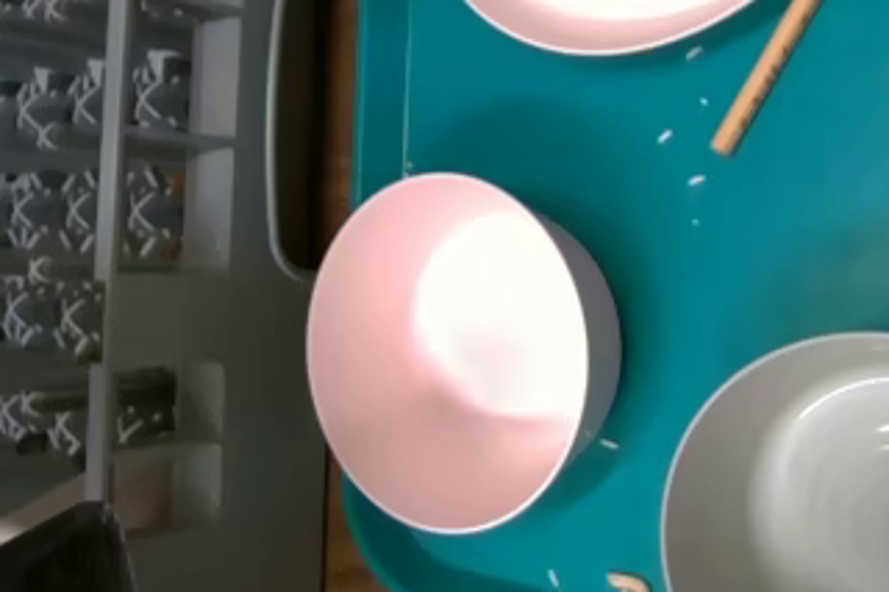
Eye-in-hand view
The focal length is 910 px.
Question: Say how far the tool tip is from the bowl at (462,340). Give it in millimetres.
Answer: Distance is 260 millimetres.

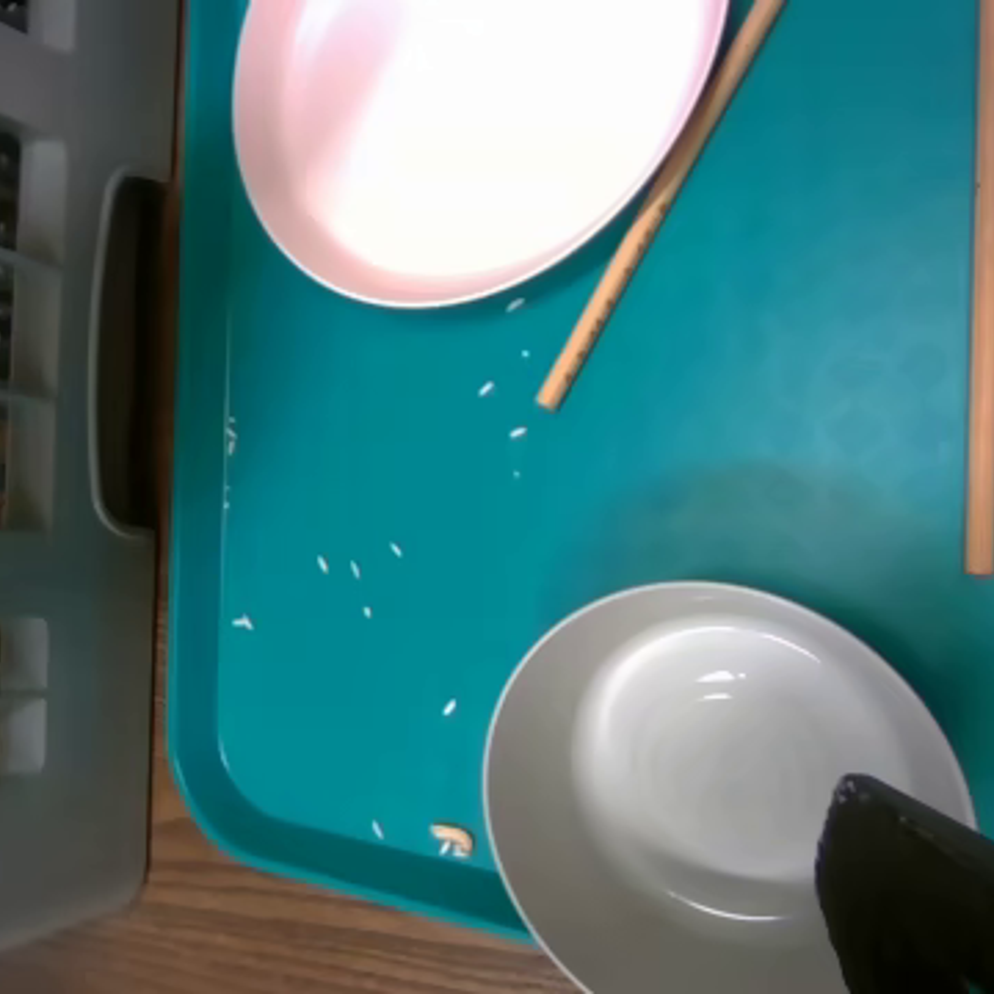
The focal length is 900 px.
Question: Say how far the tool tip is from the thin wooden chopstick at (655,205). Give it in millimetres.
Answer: Distance is 238 millimetres.

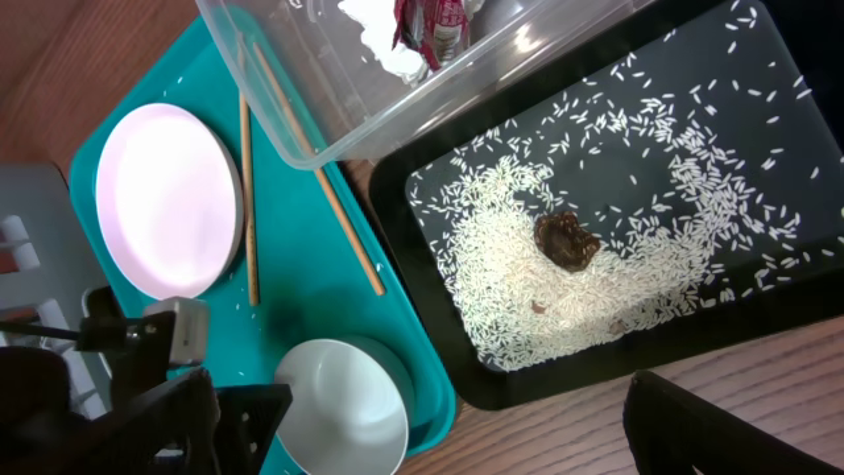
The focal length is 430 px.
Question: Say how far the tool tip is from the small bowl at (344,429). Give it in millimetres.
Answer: Distance is 314 millimetres.

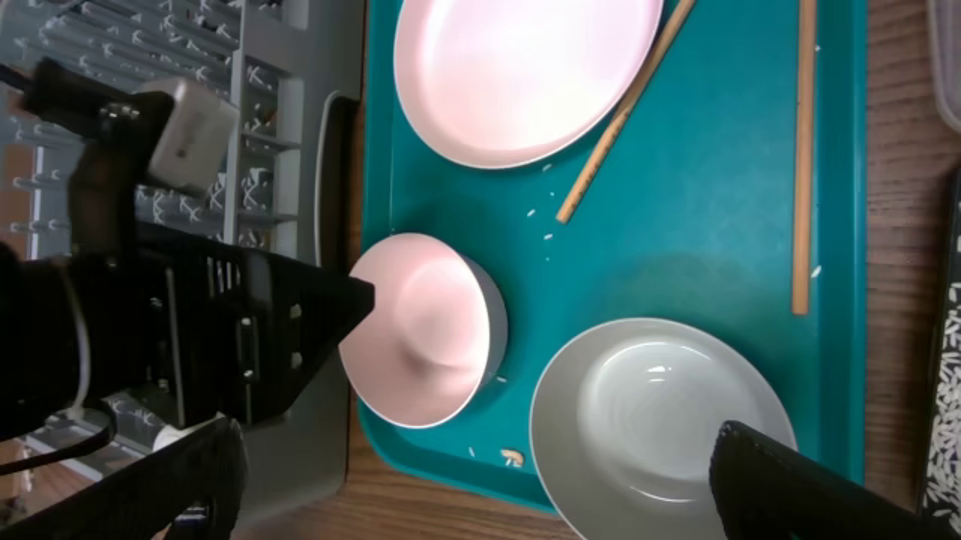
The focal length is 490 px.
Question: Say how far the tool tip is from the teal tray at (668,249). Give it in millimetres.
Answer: Distance is 208 millimetres.

